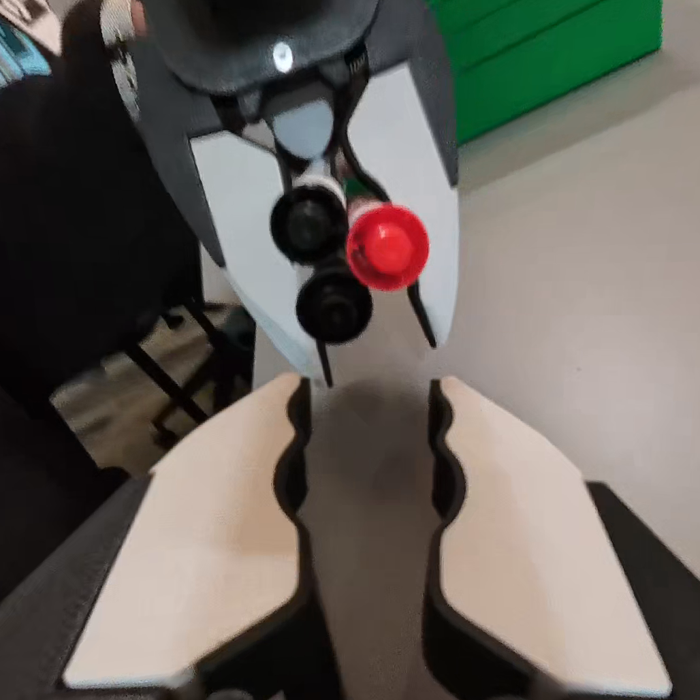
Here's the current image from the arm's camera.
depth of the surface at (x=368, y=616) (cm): 18.8
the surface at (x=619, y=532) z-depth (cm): 8.0
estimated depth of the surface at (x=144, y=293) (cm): 32.6
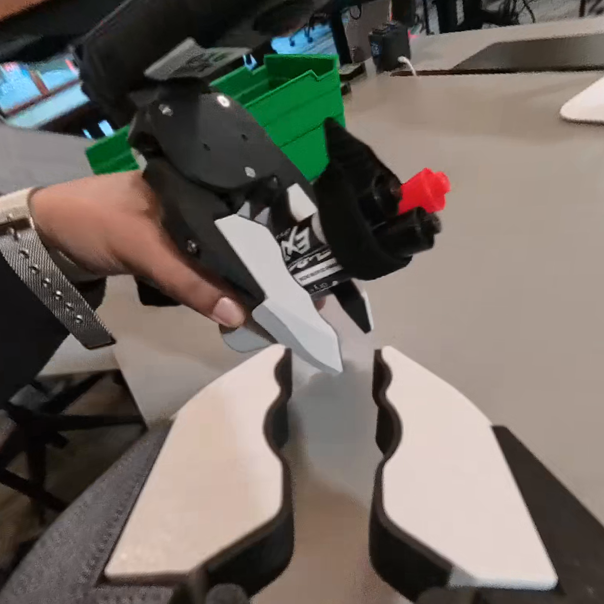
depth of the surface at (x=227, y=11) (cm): 17.1
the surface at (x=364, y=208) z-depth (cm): 18.0
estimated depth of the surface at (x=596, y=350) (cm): 20.9
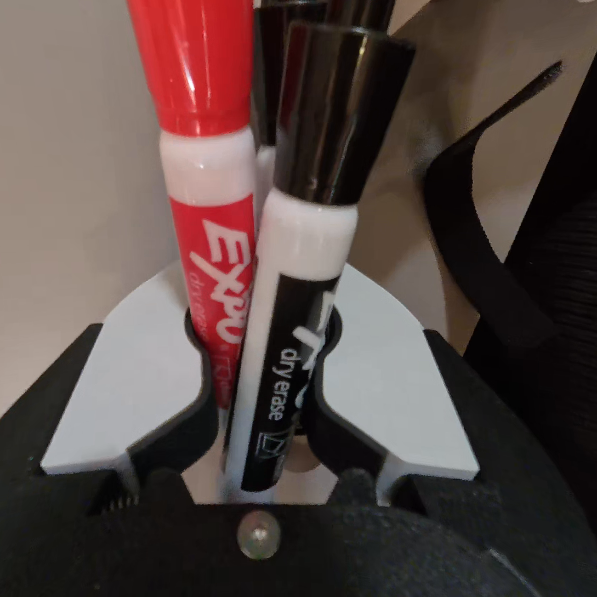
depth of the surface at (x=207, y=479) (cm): 18.9
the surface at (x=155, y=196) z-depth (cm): 12.8
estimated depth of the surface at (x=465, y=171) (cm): 15.5
